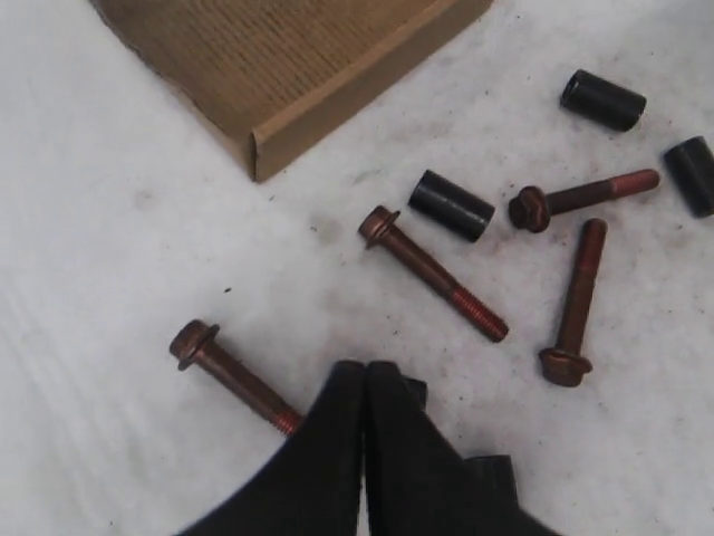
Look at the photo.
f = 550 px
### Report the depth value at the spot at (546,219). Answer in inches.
9.2

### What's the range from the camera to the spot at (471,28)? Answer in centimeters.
27.6

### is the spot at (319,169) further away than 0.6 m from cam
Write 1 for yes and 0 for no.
0

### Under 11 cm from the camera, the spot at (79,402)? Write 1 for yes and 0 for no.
0

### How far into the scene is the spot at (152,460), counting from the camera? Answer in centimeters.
20.0

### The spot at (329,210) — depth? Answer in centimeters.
23.8

